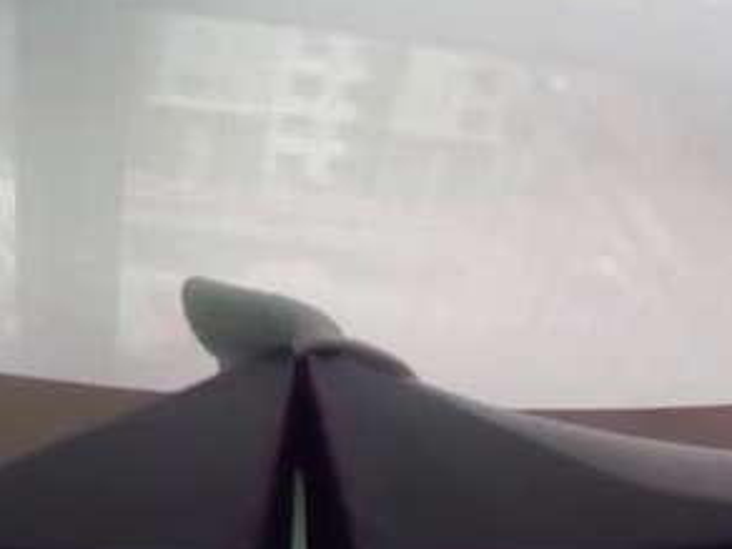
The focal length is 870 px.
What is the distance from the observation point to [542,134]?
618 mm

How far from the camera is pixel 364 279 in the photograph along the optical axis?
26.67 inches

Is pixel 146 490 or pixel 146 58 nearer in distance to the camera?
pixel 146 490

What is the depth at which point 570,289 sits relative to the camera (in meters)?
0.715

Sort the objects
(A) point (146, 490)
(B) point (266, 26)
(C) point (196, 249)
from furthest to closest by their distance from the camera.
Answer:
(C) point (196, 249) > (B) point (266, 26) > (A) point (146, 490)

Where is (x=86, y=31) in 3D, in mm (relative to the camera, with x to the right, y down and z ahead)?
(-179, -154, 519)

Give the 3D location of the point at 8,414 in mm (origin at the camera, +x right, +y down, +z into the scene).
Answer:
(-194, 82, 446)

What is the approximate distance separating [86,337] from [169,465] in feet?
2.126

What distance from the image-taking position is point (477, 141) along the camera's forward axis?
24.18 inches

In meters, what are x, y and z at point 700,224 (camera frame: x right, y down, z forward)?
(0.283, -0.036, 0.693)

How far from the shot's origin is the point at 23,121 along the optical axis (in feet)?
1.811

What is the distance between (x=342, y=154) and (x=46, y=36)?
220 millimetres

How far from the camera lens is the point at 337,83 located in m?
0.570

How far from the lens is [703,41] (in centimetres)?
58.5

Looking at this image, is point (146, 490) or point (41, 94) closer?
point (146, 490)

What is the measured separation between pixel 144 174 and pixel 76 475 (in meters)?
0.556

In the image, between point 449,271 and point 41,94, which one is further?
point 449,271

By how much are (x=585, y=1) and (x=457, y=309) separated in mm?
272

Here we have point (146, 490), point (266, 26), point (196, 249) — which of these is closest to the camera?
point (146, 490)

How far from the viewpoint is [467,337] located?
729mm

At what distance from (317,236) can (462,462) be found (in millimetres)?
584

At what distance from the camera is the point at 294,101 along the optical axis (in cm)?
57.4

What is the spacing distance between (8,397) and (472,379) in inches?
16.67
